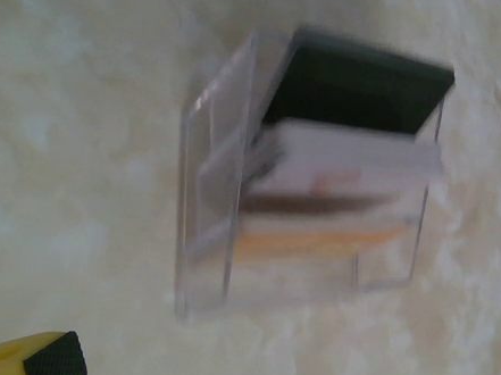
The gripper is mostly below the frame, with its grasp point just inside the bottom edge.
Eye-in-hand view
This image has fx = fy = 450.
With the gripper as reference, the cards seen at (x=340, y=163) sit to the right.
From the fingertips, the distance to the case seen at (x=209, y=191) comes to 126 millimetres.
Along the tool axis, the cards seen at (x=340, y=163) sit beyond the tool tip by 87 millimetres.
